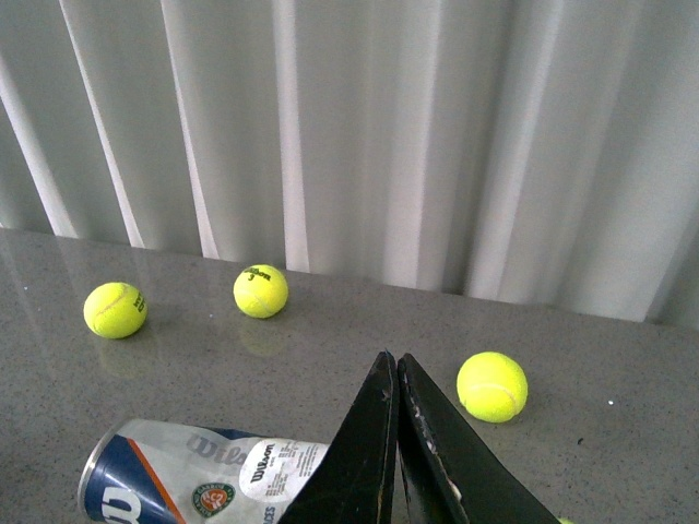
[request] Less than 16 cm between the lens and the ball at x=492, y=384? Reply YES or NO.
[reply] NO
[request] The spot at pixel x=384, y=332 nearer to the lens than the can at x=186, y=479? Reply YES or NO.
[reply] NO
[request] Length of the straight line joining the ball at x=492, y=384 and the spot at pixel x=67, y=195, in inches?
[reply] 28 in
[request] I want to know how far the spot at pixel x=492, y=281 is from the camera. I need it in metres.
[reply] 0.61 m
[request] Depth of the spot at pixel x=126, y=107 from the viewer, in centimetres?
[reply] 60 cm
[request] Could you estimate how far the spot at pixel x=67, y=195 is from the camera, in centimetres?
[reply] 70 cm
